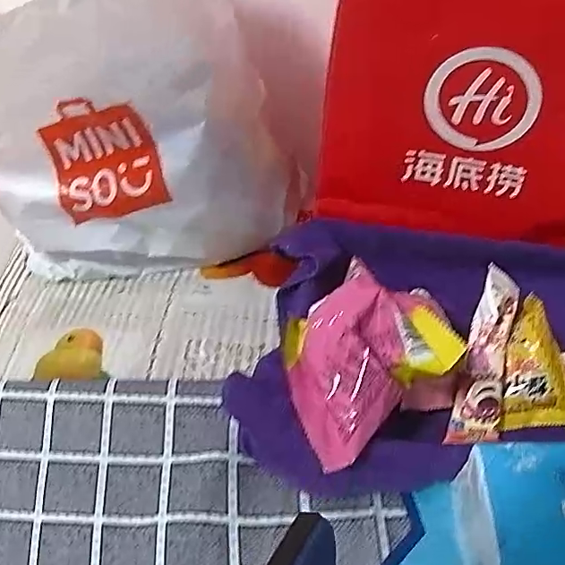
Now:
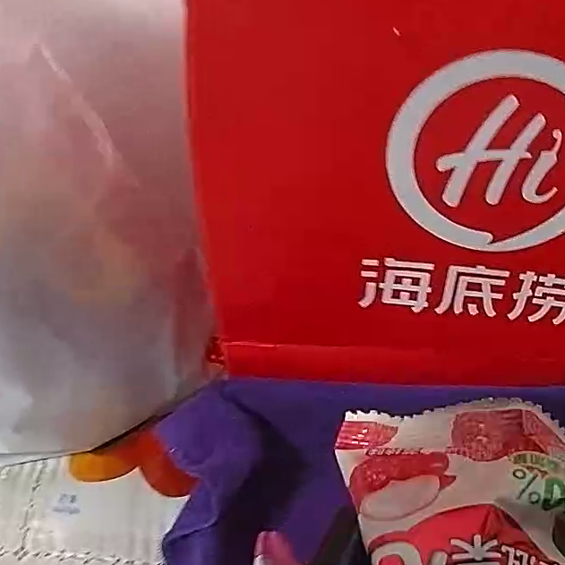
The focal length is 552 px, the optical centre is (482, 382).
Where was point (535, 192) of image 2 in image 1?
[498, 118]
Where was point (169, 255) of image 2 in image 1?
[287, 150]
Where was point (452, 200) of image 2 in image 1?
[456, 120]
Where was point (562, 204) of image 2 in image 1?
[513, 125]
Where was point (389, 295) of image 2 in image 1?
[419, 174]
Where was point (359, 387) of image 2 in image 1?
[396, 228]
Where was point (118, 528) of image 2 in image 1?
[238, 301]
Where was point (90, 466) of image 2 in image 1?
[216, 273]
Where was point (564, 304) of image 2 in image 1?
[516, 185]
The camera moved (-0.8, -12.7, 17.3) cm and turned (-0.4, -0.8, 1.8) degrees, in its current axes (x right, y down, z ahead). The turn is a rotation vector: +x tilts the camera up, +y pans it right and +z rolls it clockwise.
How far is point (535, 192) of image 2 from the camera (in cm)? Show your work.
In image 1: (498, 118)
Lens distortion: too large to triangulate
Depth ~ 20.0 cm
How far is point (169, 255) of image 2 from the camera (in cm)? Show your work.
In image 1: (287, 150)
Lens distortion: too large to triangulate
Depth ~ 23.0 cm
